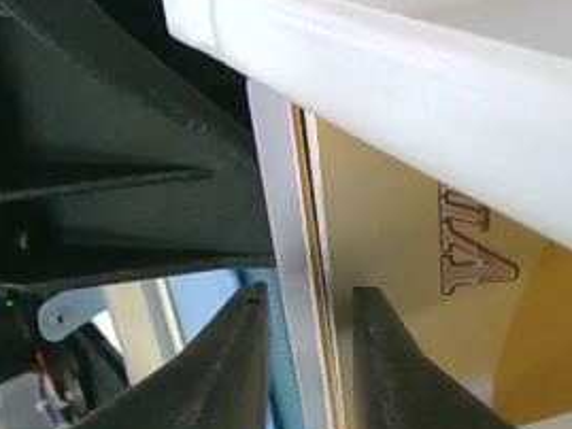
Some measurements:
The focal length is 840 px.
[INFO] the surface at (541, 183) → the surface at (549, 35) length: 3.7 cm.
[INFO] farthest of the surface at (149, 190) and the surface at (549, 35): The surface at (149, 190).
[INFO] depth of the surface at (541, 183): 7.4 cm.
